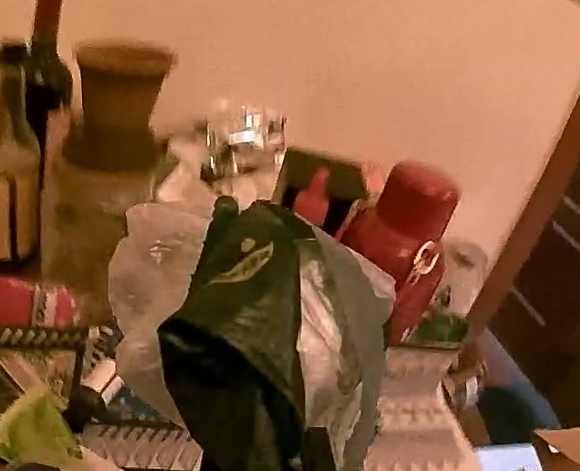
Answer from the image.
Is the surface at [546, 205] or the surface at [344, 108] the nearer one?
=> surface at [344, 108]
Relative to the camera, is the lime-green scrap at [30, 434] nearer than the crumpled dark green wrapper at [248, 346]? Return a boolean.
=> false
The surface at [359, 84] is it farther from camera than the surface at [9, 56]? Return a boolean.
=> true
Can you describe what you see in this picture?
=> A crumpled dark plastic bag or wrapper is in front of a cluttered surface holding bottles, a brown jar-like container, a red container and other odds and ends, against a plain pinkish wall.
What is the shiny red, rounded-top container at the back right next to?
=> It is next to a dark, open box-like object that has a smaller red item in front of it.
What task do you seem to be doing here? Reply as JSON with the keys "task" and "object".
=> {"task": "handling or picking up an item at a cluttered surface", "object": "crumpled dark plastic bag or wrapper"}
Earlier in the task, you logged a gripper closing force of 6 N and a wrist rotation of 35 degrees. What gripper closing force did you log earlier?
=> The gripper closing force I logged was 6 N.
